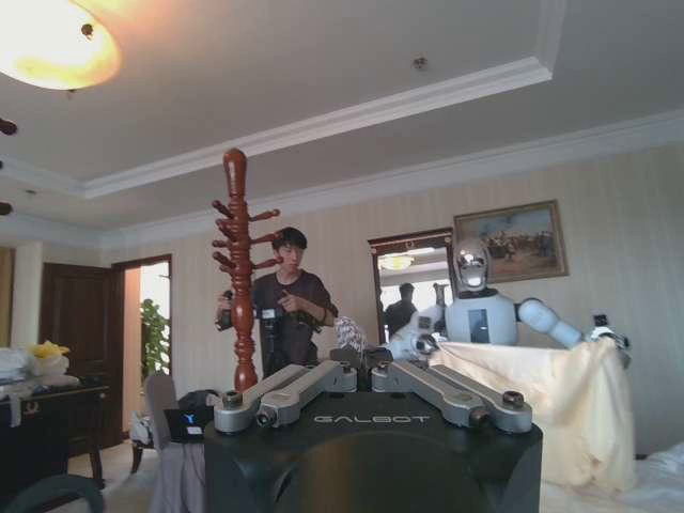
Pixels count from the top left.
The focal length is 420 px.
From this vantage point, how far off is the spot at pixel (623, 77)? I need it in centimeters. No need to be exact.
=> 258 centimeters
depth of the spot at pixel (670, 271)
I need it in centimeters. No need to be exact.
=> 298 centimeters
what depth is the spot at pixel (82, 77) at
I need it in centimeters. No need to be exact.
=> 168 centimeters
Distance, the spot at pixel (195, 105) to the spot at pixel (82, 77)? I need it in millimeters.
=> 1120 millimeters
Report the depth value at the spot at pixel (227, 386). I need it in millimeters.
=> 4255 millimeters
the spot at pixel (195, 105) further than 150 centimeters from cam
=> yes
